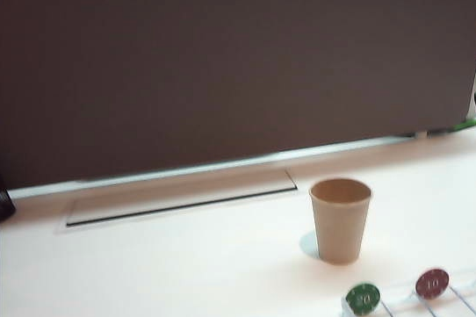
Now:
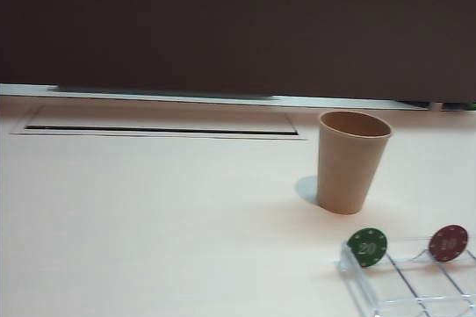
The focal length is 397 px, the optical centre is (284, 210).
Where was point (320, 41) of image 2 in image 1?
[305, 102]
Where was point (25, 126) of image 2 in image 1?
[66, 224]
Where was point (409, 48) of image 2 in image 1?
[386, 93]
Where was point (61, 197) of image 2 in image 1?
[109, 288]
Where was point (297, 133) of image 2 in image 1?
[296, 187]
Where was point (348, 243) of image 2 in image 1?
[346, 298]
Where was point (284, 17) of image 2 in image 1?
[271, 89]
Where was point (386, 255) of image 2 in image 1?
[381, 302]
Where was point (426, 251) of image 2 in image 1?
[414, 293]
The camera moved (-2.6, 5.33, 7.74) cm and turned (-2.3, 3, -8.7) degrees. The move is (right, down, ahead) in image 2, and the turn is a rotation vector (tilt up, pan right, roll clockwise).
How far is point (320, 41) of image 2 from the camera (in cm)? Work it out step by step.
In image 1: (305, 102)
Lens distortion: small
Corrected for the turn = (305, 102) rotated by (2.3, -3, 8.7) degrees = (302, 88)
Parallax in y = 88 - 41 = 47 px
Pixels from centre = 88 - 210 = -122 px
Depth = (focal length · move down - pixels from centre · move ahead) / parallax = (397 · 5.33 - (-122) · 7.74) / 47 = (2116.01 - (-944.28)) / 47 = 3060.29 / 47 = 65.1 cm
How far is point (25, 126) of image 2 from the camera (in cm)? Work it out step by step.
In image 1: (66, 224)
Lens distortion: small
Corrected for the turn = (66, 224) rotated by (2.3, -3, 8.7) degrees = (40, 172)
Parallax in y = 172 - 126 = 46 px
Pixels from centre = 172 - 210 = -38 px
Depth = (focal length · move down - pixels from centre · move ahead) / parallax = (397 · 5.33 - (-38) · 7.74) / 46 = (2116.01 - (-294.12)) / 46 = 2410.13 / 46 = 52.4 cm
